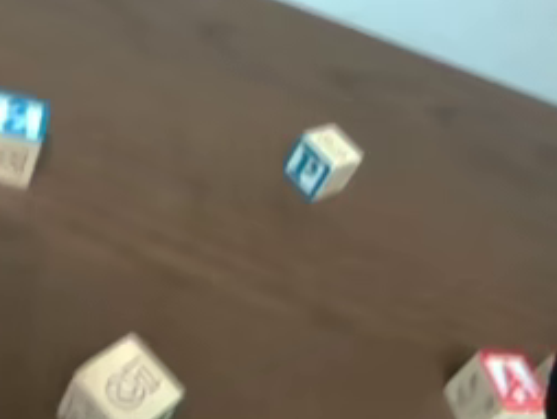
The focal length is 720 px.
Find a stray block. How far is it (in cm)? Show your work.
Position in the image: (492, 391)
Opposite edges: (457, 418), (536, 379)
Span in the image = √((536 - 457)² + (418 - 379)²) = 88 px
Actual span ≈ 4.1 cm
Depth = focal length · actual span / span in the image = 720 · 4.1 / 88 = 33.5 cm
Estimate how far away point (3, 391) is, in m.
0.27
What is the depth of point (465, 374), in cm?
33.8
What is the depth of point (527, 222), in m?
0.50
